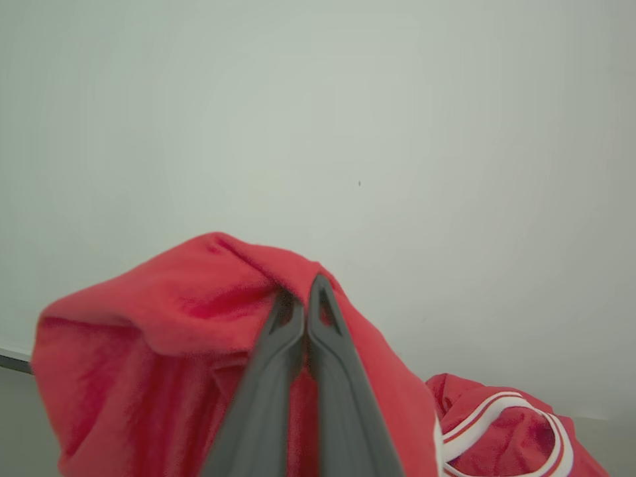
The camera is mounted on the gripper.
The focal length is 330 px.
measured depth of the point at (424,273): 0.618 meters
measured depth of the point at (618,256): 0.577 meters
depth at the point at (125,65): 0.573 meters
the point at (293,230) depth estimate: 0.620 meters
